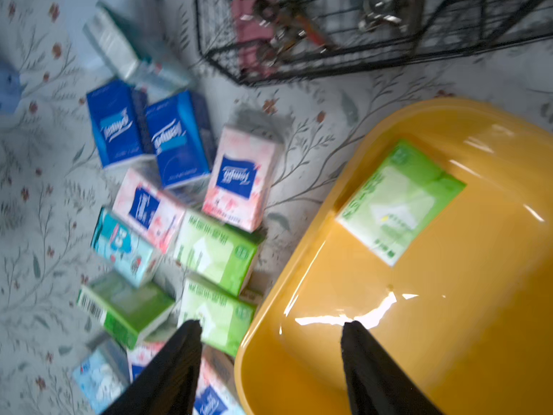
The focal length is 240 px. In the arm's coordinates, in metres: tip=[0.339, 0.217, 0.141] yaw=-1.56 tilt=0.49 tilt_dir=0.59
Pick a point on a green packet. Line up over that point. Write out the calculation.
Green packet: at (410, 189)
Where the gripper would land: (315, 248)
Offset right in the image ~ 0.066 m
Offset up in the image ~ 0.051 m
Image right, in the arm's axes = (cos(yaw), sin(yaw)) = (cos(-1.56), sin(-1.56)) = (0.011, -1.000)
Image up, in the arm's axes = (-sin(yaw), cos(yaw)) = (1.000, 0.011)
Move = offset right * image right + offset up * image up = 0.066 * (0.011, -1.000) + 0.051 * (1.000, 0.011) = (0.052, -0.065) m
New position = tip + move = (0.339, 0.217) + (0.052, -0.065) = (0.391, 0.152) m
Distance to move = sqrt(0.052**2 + (-0.065)**2) = 0.083 m
Already lined up (within 0.02 m)? 0.083 >= 0.02, so no
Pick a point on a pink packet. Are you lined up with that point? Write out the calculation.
Pink packet: at (144, 207)
Where the gripper would land: (315, 248)
Offset right in the image ~ -0.162 m
Offset up in the image ~ 0.030 m
Image right, in the arm's axes = (cos(yaw), sin(yaw)) = (cos(-1.56), sin(-1.56)) = (0.011, -1.000)
Image up, in the arm's axes = (-sin(yaw), cos(yaw)) = (1.000, 0.011)
Move = offset right * image right + offset up * image up = -0.162 * (0.011, -1.000) + 0.030 * (1.000, 0.011) = (0.028, 0.162) m
New position = tip + move = (0.339, 0.217) + (0.028, 0.162) = (0.367, 0.379) m
Distance to move = sqrt(0.028**2 + 0.162**2) = 0.164 m
Lined up (within 0.02 m)? 0.164 >= 0.02, so no
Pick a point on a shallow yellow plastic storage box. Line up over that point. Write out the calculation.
Shallow yellow plastic storage box: at (496, 312)
Where the gripper would land: (315, 248)
Offset right in the image ~ 0.138 m
Offset up in the image ~ -0.034 m
Image right, in the arm's axes = (cos(yaw), sin(yaw)) = (cos(-1.56), sin(-1.56)) = (0.011, -1.000)
Image up, in the arm's axes = (-sin(yaw), cos(yaw)) = (1.000, 0.011)
Move = offset right * image right + offset up * image up = 0.138 * (0.011, -1.000) + (-0.034) * (1.000, 0.011) = (-0.032, -0.138) m
New position = tip + move = (0.339, 0.217) + (-0.032, -0.138) = (0.307, 0.079) m
Distance to move = sqrt((-0.032)**2 + (-0.138)**2) = 0.142 m
Already lined up (within 0.02 m)? 0.142 >= 0.02, so no
